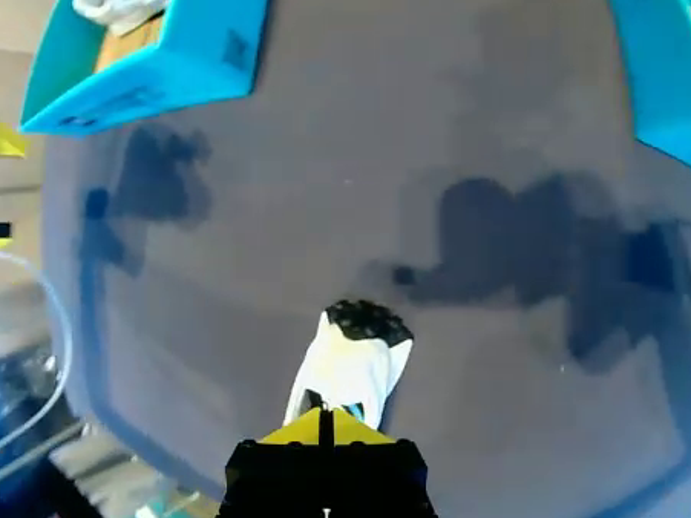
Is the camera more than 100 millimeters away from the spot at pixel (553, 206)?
Yes
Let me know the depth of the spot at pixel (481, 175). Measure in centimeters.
26.5 centimeters
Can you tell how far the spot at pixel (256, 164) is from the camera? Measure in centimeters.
32.0 centimeters
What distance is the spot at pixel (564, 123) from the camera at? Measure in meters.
0.234 meters
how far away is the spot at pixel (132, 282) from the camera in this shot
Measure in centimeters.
39.7 centimeters
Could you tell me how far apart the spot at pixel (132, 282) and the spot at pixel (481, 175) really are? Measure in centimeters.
46.3 centimeters
